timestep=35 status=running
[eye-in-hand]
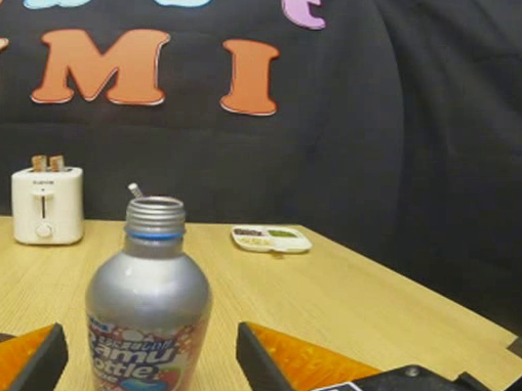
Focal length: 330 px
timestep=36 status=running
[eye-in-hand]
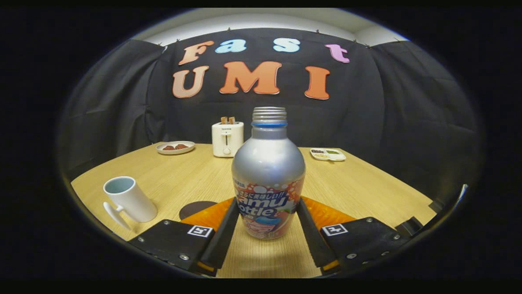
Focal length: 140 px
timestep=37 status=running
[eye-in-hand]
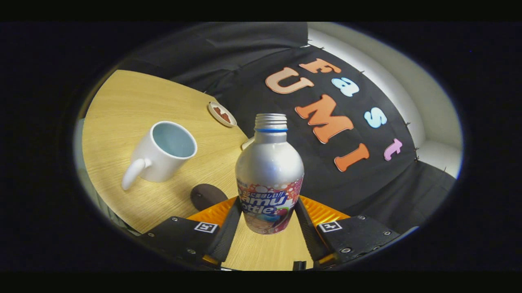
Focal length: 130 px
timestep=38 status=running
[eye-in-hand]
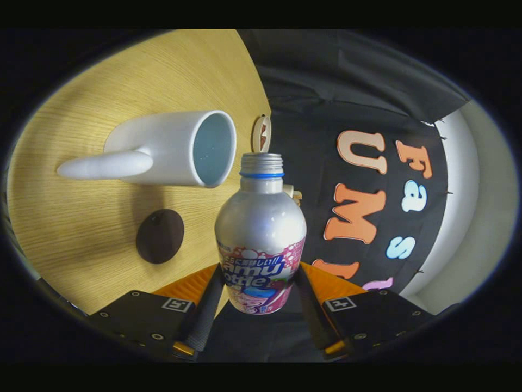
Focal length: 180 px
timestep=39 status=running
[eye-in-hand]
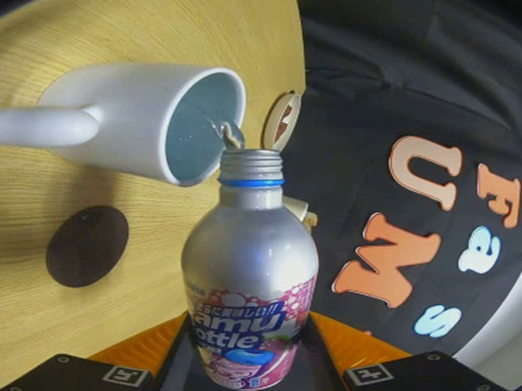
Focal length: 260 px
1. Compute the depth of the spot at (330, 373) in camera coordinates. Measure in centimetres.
7.4 centimeters
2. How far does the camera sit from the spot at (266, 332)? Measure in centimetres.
10.6 centimeters
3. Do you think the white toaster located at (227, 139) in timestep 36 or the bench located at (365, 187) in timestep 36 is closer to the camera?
the bench
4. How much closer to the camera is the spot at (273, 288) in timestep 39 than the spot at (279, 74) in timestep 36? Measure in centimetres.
69.7 centimeters
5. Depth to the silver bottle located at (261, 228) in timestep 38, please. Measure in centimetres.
10.0 centimeters
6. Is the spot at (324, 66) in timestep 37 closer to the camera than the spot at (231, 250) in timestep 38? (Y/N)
N
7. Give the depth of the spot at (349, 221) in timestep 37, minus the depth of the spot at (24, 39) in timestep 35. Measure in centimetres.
-64.7 centimeters
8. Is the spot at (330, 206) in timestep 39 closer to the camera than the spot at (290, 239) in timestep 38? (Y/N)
N
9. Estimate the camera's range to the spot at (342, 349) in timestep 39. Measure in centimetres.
9.0 centimeters
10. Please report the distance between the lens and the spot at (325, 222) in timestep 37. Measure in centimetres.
8.0 centimeters
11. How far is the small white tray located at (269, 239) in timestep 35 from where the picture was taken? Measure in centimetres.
73.0 centimeters
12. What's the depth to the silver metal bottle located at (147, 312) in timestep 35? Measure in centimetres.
15.2 centimeters
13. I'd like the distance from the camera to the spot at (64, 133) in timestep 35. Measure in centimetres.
77.9 centimeters
